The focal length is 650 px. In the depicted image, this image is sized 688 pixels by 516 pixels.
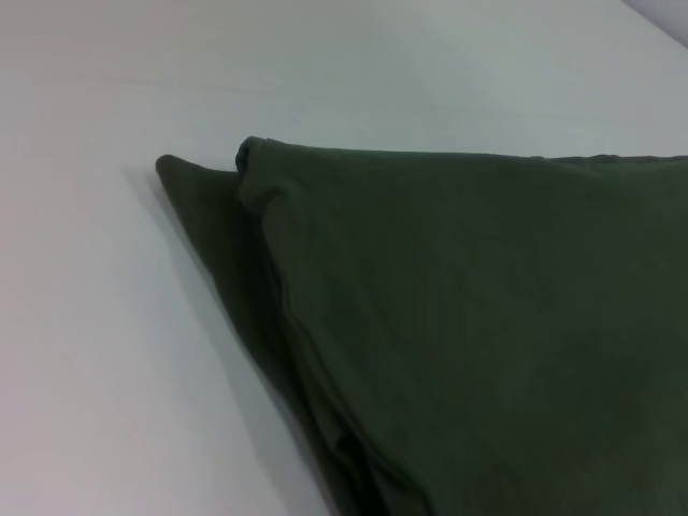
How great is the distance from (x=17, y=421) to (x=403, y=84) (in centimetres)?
35.5

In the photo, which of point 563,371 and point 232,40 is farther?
point 232,40

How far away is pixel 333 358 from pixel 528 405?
3.31 inches

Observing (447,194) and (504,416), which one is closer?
(504,416)

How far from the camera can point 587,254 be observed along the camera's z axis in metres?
0.371

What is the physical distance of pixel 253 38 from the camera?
0.436m

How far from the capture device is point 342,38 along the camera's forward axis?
0.491m

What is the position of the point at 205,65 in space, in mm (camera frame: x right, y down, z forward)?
(-76, -115, 386)

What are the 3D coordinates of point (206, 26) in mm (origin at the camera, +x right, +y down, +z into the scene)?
(-83, -151, 424)

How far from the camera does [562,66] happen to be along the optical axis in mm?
635

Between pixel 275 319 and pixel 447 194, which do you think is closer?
pixel 275 319

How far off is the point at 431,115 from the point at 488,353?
8.58 inches

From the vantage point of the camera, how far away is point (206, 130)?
0.336 m

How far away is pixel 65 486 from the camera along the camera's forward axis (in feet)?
0.600

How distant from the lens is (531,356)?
286mm

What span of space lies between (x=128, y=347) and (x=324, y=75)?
266 mm

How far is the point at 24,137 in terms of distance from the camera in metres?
0.283

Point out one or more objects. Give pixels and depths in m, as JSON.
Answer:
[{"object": "shirt", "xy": [462, 324], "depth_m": 0.285}]
